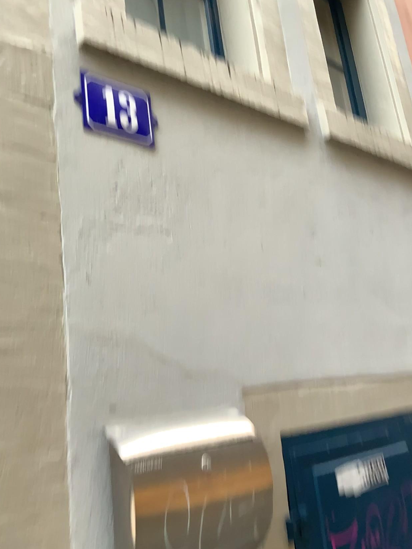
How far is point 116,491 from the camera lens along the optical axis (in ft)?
3.59

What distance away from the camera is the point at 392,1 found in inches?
114

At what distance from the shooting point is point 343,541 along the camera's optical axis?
1487 millimetres

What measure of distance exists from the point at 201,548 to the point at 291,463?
1.43ft

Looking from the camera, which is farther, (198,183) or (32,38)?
(198,183)

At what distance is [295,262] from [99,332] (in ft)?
2.47

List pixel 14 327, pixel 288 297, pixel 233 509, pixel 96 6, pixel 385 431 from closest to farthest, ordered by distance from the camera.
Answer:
pixel 14 327
pixel 233 509
pixel 96 6
pixel 288 297
pixel 385 431

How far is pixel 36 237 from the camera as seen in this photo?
3.70 feet

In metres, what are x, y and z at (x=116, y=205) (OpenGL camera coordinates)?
(-0.21, 0.17, -1.29)

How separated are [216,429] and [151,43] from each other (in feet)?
3.42

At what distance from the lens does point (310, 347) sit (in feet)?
5.34

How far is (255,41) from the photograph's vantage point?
1906 mm

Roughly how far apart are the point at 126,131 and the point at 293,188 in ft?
2.15

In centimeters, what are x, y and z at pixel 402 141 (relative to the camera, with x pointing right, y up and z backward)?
(91, 62, -245)

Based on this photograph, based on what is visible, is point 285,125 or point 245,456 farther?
point 285,125

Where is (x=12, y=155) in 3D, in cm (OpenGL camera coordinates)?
(-41, 25, -114)

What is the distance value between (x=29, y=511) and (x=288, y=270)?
0.99 m

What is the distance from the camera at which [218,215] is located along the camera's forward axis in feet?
4.95

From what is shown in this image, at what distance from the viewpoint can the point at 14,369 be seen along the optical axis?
3.38 ft

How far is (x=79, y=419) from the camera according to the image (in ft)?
3.54

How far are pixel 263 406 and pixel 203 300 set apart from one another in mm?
331

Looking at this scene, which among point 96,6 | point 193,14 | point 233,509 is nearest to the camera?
point 233,509
